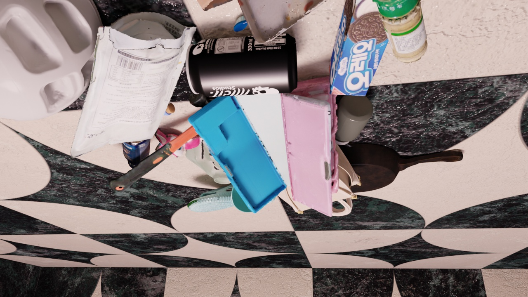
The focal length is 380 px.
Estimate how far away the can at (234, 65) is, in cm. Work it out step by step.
Opposite edges: (186, 69), (297, 63)
Actual size: about 15.6 cm
Size in pixels = sqrt((297 - 186)^2 + (69 - 63)^2) = 111 px
Distance from the camera = focal length * actual size / size in pixels = 380 * 15.6 / 111 = 53.4 cm
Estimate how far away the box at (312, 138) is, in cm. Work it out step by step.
Opposite edges: (312, 78), (325, 214)
Actual size: about 22.8 cm
Size in pixels = sqrt((325 - 312)^2 + (214 - 78)^2) = 137 px
Distance from the camera = focal length * actual size / size in pixels = 380 * 22.8 / 137 = 63.2 cm
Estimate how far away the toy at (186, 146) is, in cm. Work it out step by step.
Opposite edges: (155, 133), (201, 142)
Actual size: about 10.1 cm
Size in pixels = sqrt((201 - 155)^2 + (142 - 133)^2) = 47 px
Distance from the camera = focal length * actual size / size in pixels = 380 * 10.1 / 47 = 81.7 cm
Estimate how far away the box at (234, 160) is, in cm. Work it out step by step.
Opposite edges: (207, 104), (271, 201)
Actual size: about 21.4 cm
Size in pixels = sqrt((271 - 207)^2 + (201 - 104)^2) = 116 px
Distance from the camera = focal length * actual size / size in pixels = 380 * 21.4 / 116 = 70.1 cm
